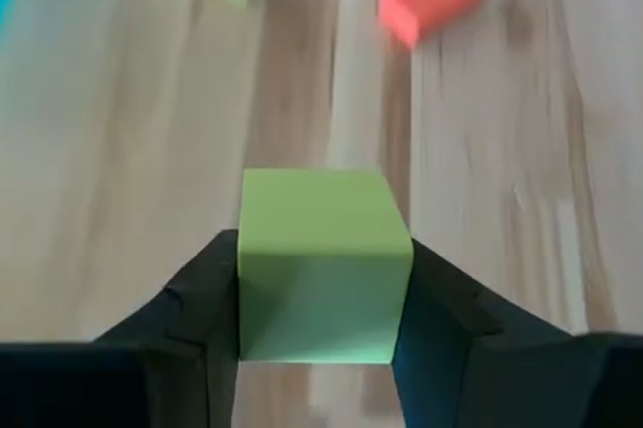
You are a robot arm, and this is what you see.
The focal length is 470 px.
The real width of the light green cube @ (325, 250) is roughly 0.03 metres.
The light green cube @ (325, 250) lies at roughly 0.08 metres from the camera.
